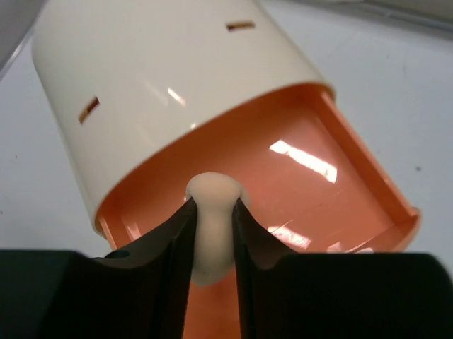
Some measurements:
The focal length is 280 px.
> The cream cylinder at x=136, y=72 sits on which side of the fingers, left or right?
left
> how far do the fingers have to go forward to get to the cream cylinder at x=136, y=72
74 mm
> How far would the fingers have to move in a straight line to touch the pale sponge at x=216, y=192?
8 mm
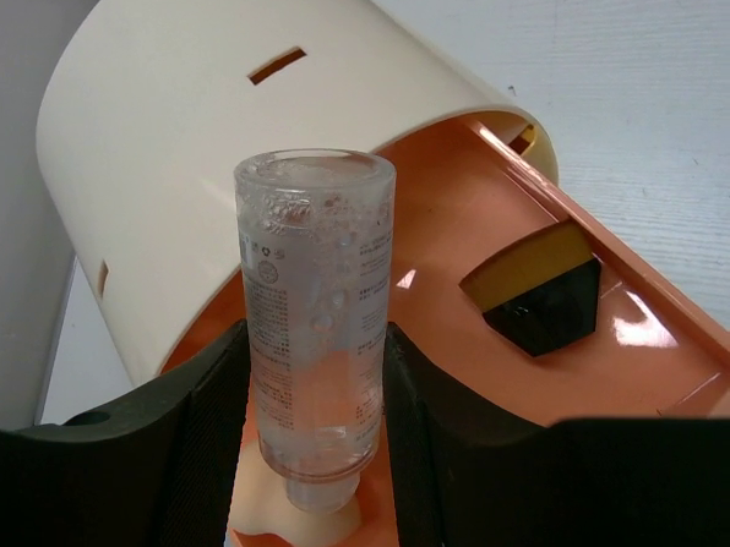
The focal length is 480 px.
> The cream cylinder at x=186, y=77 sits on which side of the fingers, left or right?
left
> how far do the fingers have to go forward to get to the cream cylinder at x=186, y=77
94 mm
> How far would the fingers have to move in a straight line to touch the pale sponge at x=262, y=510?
91 mm
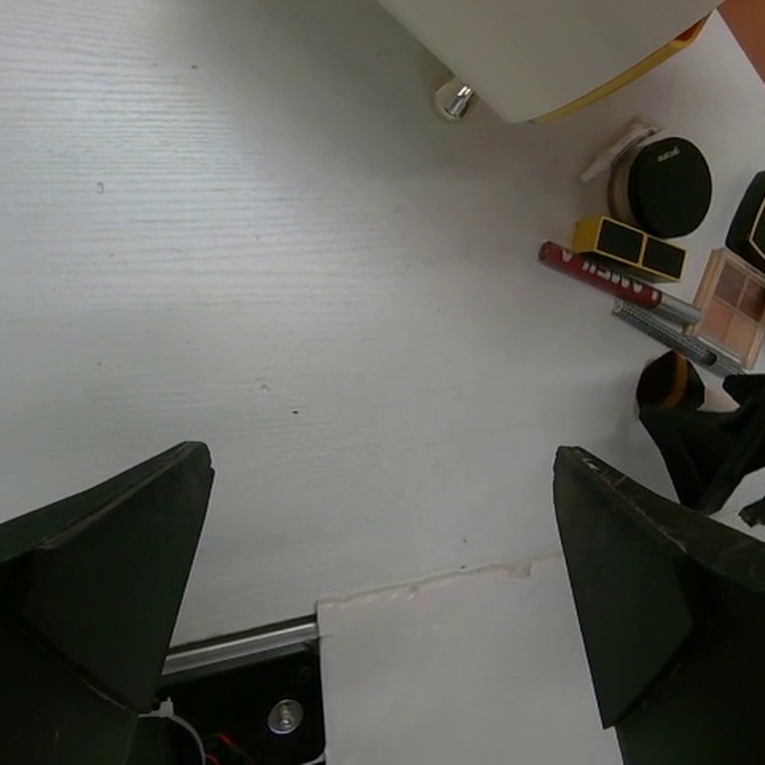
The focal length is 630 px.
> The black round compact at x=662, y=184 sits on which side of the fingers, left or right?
right
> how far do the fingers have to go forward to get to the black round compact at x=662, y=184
263 mm
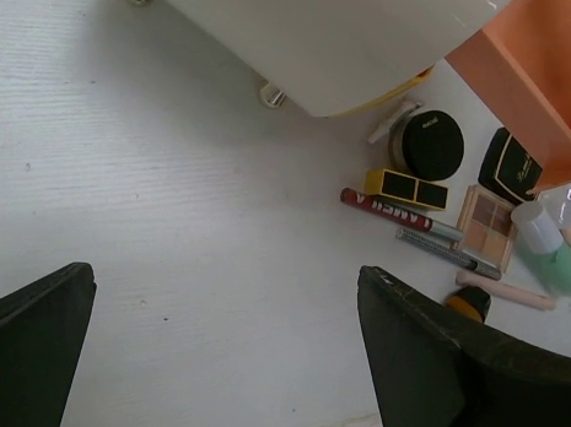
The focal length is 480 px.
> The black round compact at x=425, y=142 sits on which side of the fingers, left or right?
right
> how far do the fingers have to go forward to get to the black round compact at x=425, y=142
236 mm
